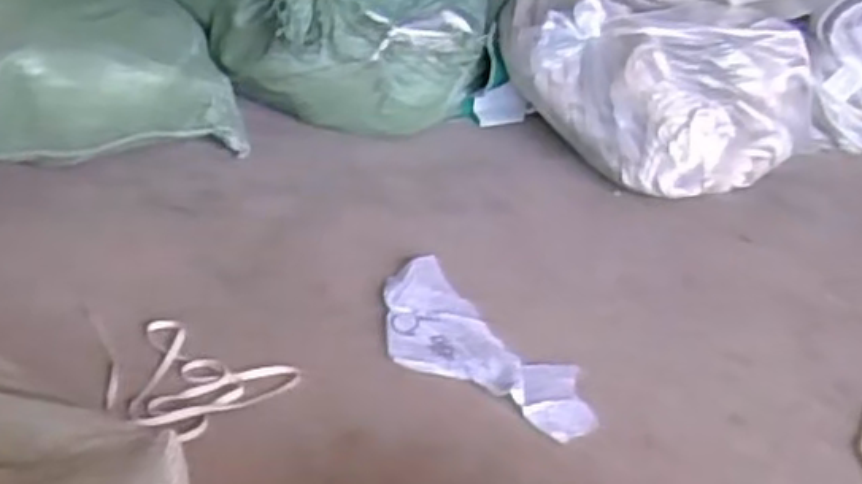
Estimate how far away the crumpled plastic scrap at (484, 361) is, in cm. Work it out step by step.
Opposite edges: (386, 279), (587, 435)
Real size ≈ 26.5 cm
Size in pixels = √((587 - 386)² + (435 - 279)²) = 254 px
Focal length ≈ 1040 px
Depth = focal length × real size / size in pixels = 1040 × 26.5 / 254 = 108.5 cm
